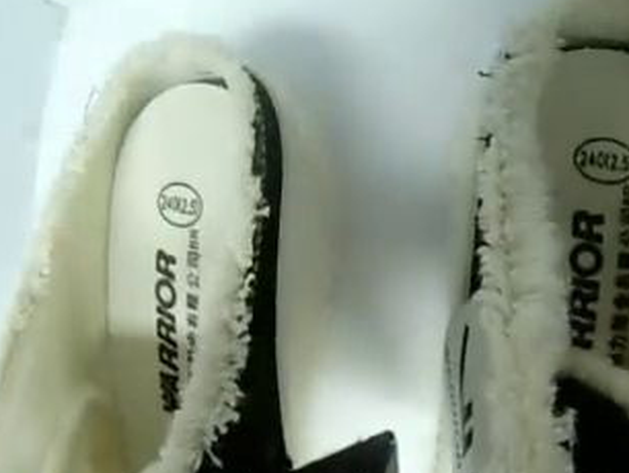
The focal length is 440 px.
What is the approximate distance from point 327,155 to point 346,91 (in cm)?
2.1

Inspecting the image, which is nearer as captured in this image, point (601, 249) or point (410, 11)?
point (601, 249)

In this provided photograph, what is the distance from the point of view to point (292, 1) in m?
0.137

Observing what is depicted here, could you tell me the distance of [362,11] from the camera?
0.427 ft

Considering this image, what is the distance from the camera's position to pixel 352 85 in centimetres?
13.0

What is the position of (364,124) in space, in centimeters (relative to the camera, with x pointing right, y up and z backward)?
(1.4, 3.4, -12.9)

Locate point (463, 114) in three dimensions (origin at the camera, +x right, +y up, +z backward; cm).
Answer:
(4.3, 3.8, -12.2)

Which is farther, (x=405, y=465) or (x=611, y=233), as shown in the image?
(x=405, y=465)

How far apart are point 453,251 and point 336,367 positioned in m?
0.051

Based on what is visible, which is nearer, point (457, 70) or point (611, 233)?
point (611, 233)

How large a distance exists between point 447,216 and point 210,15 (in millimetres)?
114

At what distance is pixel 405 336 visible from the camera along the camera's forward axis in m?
0.126

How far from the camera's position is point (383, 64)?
128 mm

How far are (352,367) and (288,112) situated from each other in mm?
82

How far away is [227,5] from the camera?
0.143m

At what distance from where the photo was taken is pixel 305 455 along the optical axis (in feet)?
0.440

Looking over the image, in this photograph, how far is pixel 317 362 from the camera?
0.133 metres

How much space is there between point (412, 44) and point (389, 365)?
0.100 metres

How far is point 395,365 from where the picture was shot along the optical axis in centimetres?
12.7

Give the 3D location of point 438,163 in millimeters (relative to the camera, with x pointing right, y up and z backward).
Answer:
(36, 22, -123)

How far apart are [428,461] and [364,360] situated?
4.0cm
